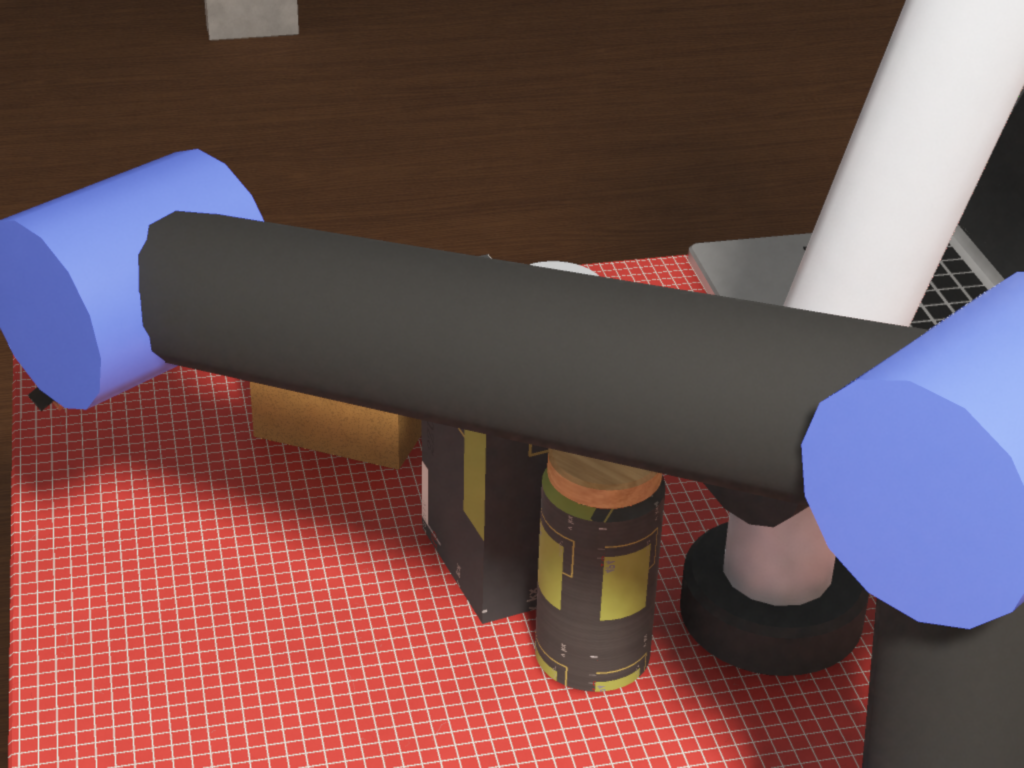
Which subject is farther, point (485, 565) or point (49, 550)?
point (49, 550)

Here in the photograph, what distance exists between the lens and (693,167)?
3.38m

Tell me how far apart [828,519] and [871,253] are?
9.90 inches

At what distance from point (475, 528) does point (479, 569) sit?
2.5 cm

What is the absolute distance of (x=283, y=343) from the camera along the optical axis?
2.274ft

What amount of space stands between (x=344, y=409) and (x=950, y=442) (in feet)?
1.98

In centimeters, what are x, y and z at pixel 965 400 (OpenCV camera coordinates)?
(13.5, 0.5, 52.6)

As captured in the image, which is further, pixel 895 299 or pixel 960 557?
pixel 895 299

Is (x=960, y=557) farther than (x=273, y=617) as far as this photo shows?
No

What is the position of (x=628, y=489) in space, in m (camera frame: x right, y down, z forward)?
(0.057, 0.052, 0.866)

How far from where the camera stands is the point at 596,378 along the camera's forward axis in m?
0.62

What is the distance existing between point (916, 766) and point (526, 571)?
1.257 feet

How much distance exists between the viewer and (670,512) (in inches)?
42.27

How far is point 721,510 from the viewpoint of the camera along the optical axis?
3.532ft

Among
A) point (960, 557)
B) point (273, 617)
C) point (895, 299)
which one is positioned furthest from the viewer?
point (273, 617)

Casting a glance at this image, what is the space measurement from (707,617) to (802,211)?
7.788 feet

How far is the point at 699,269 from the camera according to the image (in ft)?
4.25

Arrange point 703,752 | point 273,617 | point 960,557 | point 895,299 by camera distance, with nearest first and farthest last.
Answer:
point 960,557
point 895,299
point 703,752
point 273,617

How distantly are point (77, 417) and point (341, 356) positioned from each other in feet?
1.67

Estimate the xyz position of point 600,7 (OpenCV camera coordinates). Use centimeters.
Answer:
(20.1, -85.3, 401.6)

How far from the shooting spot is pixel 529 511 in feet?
3.13

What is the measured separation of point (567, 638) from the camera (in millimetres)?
922

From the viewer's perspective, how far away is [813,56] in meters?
3.82
